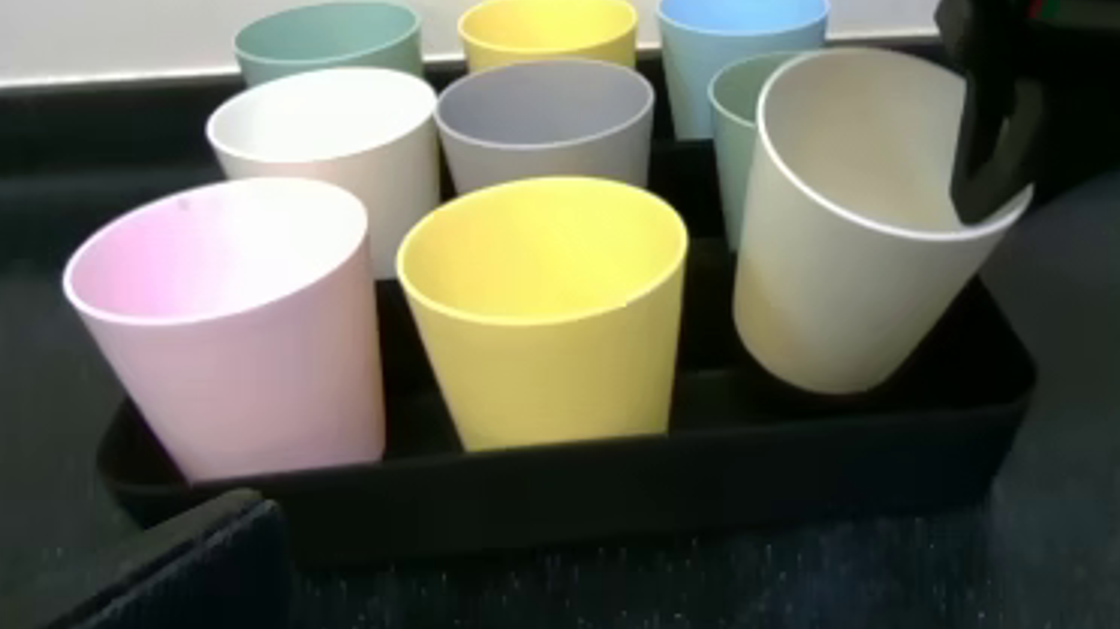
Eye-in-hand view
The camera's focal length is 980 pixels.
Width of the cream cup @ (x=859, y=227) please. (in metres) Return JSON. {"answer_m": 0.069}
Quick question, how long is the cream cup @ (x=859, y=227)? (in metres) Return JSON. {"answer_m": 0.100}
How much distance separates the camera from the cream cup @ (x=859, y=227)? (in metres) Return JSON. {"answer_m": 0.241}
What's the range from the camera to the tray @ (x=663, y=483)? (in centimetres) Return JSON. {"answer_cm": 26.9}
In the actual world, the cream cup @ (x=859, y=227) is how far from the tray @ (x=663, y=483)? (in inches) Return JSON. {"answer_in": 3.5}
